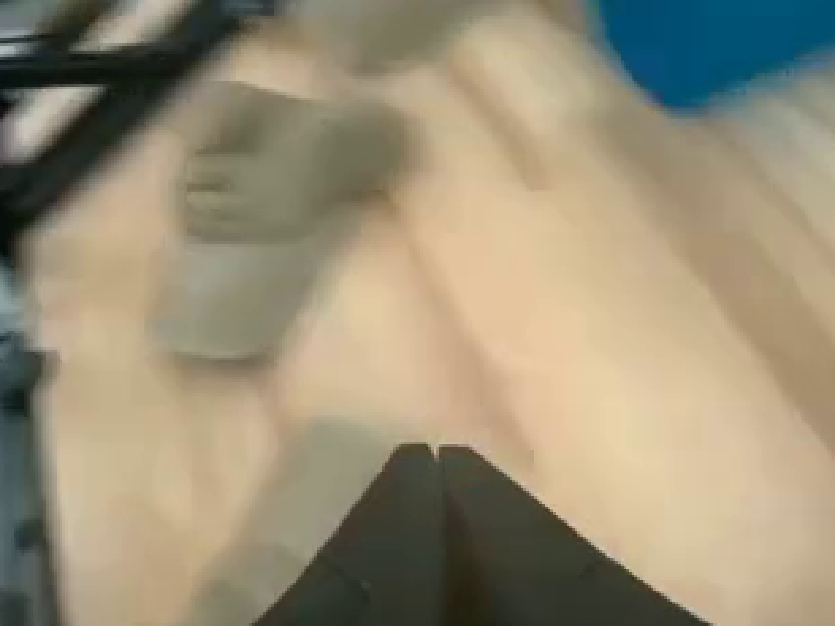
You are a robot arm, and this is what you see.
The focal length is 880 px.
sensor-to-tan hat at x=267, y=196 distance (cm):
54.8
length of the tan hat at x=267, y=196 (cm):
18.4
